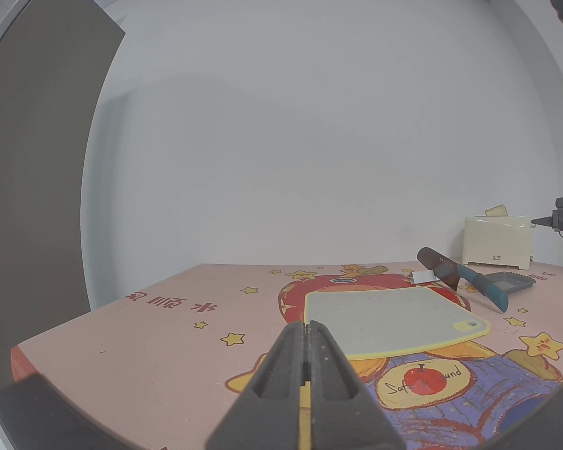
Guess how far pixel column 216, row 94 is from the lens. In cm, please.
65.7
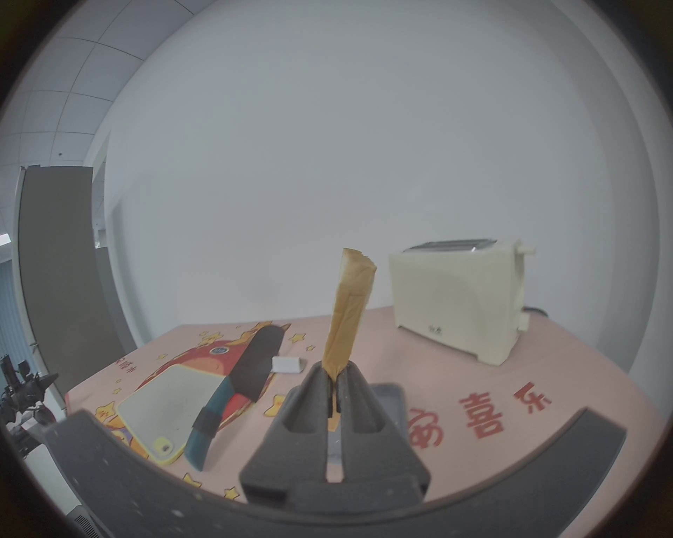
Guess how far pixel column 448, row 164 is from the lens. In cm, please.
37.9
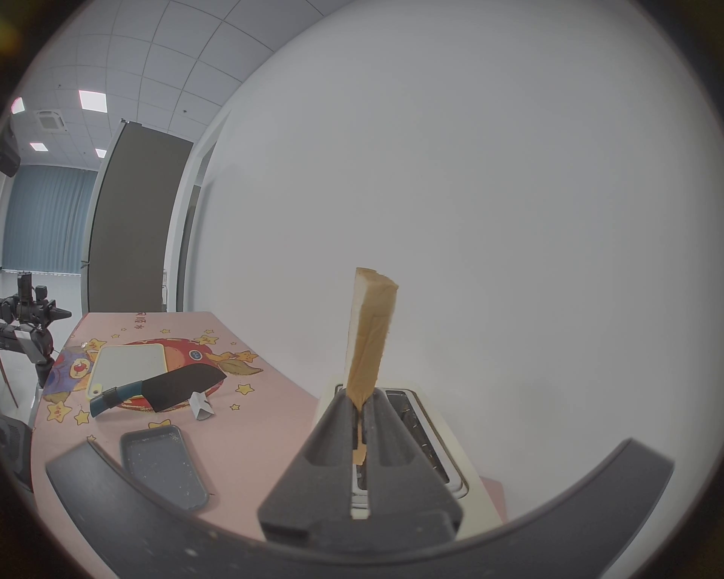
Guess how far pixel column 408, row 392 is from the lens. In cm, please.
22.4
